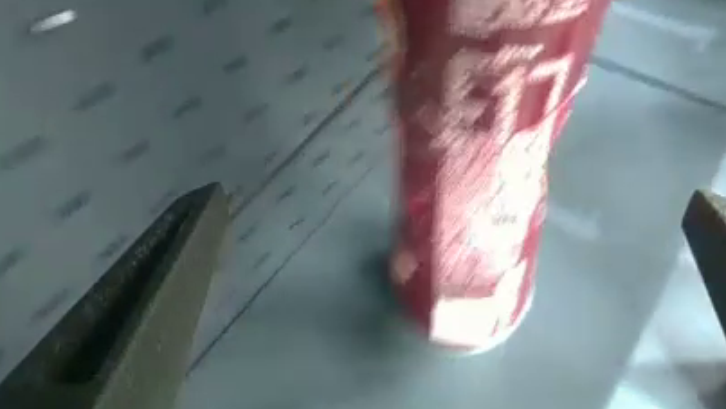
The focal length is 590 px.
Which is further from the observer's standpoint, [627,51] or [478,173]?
[627,51]

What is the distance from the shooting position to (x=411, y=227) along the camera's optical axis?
0.209 m

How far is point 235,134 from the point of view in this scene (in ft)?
0.758

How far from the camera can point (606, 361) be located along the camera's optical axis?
0.840ft

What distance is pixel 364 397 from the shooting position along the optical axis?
0.834 ft

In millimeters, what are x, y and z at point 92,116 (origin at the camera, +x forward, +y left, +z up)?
(179, 77, 25)

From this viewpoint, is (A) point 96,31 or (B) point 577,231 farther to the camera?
(B) point 577,231

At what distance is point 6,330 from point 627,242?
0.874 ft

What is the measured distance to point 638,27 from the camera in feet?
1.340

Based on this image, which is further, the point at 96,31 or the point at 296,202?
the point at 296,202

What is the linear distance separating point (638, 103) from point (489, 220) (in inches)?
9.00

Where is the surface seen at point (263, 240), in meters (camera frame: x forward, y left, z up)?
(0.274, 0.045, -0.016)

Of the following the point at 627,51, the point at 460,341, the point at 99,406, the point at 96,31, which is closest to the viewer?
the point at 99,406

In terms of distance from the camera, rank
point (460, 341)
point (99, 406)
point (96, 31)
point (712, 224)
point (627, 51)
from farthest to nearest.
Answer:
point (627, 51) > point (460, 341) > point (96, 31) > point (712, 224) > point (99, 406)

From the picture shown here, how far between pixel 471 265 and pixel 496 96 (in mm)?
77

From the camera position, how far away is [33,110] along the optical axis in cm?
16.4

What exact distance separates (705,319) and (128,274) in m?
0.262

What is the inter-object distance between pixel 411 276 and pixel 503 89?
0.348 feet

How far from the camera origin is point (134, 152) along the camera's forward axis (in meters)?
0.197

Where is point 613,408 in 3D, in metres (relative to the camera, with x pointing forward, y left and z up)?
(0.242, -0.106, -0.086)

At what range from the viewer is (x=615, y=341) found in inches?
10.29

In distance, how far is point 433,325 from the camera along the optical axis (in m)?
0.250

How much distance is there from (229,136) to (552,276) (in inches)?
6.47
